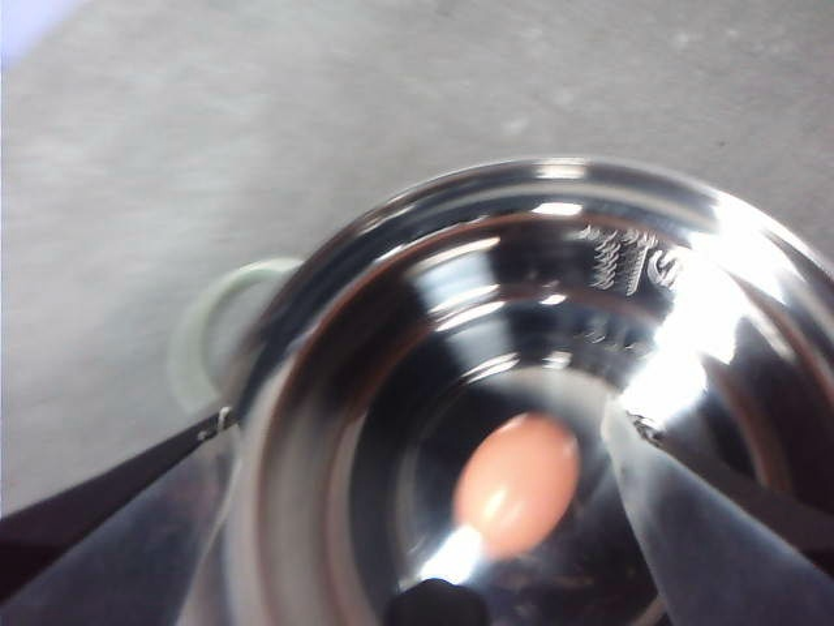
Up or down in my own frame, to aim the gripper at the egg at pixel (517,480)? down
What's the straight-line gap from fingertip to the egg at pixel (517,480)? 11.1 centimetres
